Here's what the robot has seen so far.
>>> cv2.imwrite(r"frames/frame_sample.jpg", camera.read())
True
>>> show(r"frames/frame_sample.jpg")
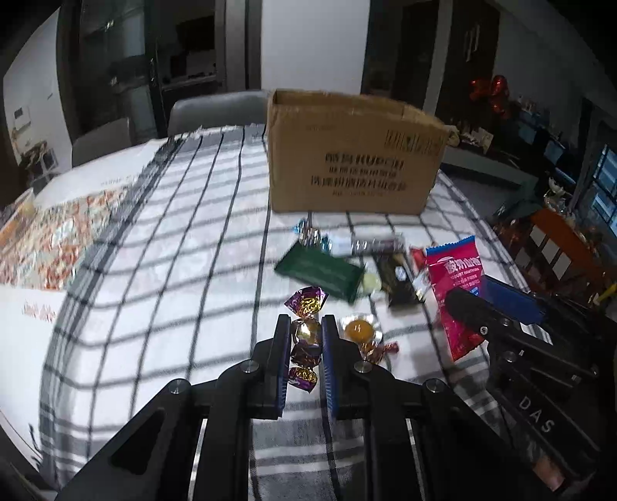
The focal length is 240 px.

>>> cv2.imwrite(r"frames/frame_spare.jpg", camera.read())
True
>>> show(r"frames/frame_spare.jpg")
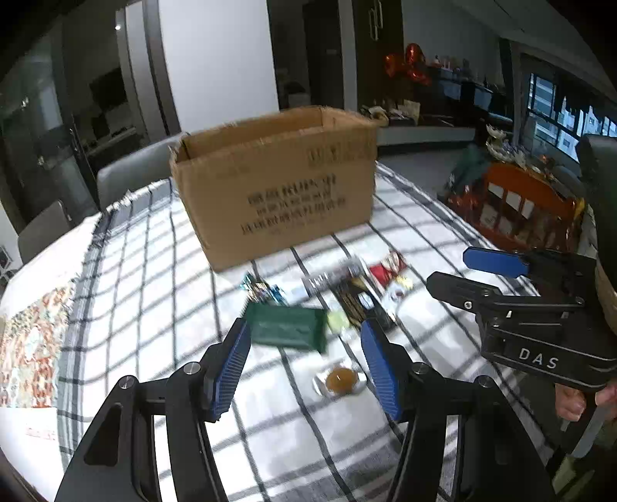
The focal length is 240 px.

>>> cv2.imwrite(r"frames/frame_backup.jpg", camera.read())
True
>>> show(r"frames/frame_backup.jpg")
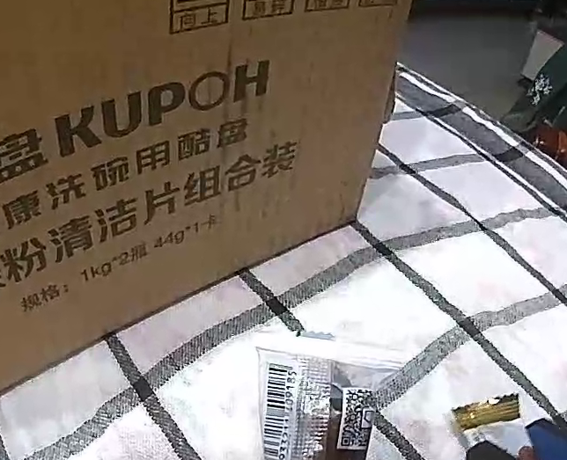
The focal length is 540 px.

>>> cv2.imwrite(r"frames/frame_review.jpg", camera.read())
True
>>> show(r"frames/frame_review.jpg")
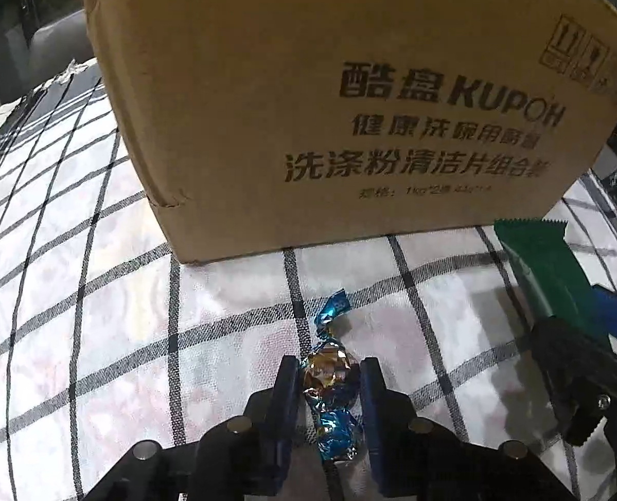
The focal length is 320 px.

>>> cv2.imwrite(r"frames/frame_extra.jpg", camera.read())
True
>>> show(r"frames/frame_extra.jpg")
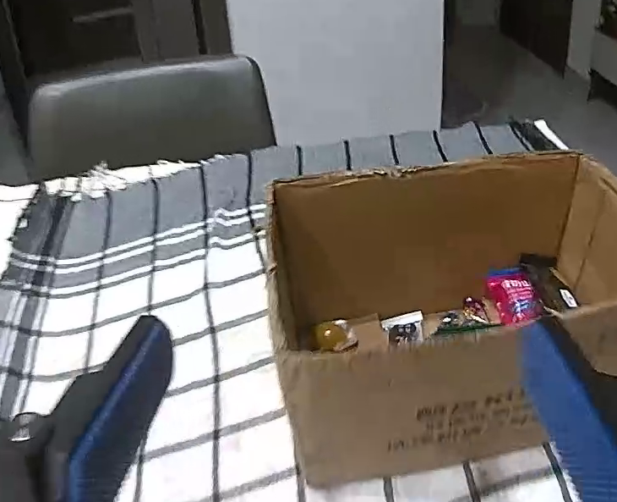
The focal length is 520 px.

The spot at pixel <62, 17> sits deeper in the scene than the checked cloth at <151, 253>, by 231.8 cm.
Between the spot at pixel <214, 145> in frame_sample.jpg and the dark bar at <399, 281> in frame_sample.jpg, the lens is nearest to the dark bar at <399, 281> in frame_sample.jpg.
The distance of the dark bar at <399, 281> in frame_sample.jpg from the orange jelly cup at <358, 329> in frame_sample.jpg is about 7.6 cm.
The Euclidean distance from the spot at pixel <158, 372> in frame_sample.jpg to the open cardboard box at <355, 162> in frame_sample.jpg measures 32.1 cm.
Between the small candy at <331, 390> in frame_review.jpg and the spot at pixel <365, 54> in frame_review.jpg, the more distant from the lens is the small candy at <331, 390> in frame_review.jpg.
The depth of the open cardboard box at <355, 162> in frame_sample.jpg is 27.2 cm.
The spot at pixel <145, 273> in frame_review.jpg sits 14.8 cm from the camera.
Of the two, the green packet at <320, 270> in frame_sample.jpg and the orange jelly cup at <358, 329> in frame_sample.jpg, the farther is the green packet.
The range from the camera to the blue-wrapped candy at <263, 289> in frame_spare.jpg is 25.5 cm.
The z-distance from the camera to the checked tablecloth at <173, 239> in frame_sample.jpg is 29.3 cm.
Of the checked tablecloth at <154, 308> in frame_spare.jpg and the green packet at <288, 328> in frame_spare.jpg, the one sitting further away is the checked tablecloth.
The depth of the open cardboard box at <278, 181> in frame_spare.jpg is 24.1 cm.
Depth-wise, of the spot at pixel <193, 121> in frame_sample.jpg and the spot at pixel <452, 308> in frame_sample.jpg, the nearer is the spot at pixel <452, 308> in frame_sample.jpg.
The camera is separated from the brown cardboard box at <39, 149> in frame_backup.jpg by 12.9 cm.
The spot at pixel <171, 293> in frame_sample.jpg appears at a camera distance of 23.7 cm.
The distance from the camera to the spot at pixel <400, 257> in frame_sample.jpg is 27.4 cm.
